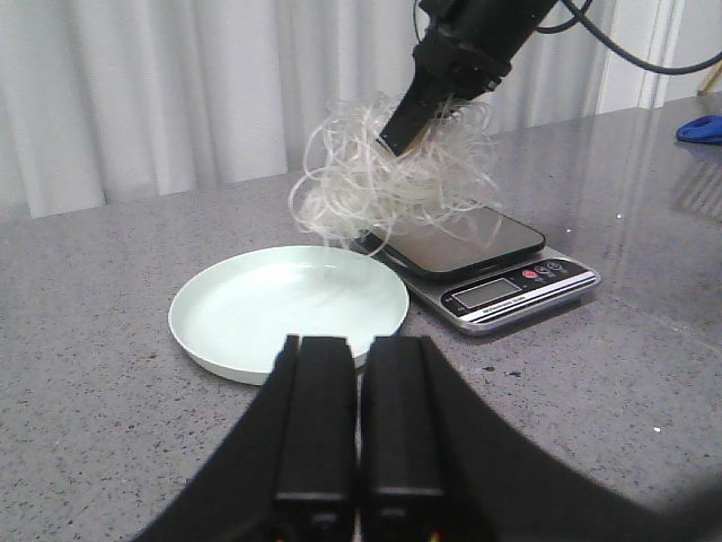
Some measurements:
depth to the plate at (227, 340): 41.4cm
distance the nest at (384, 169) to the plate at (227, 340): 17.2cm
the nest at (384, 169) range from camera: 40.0cm
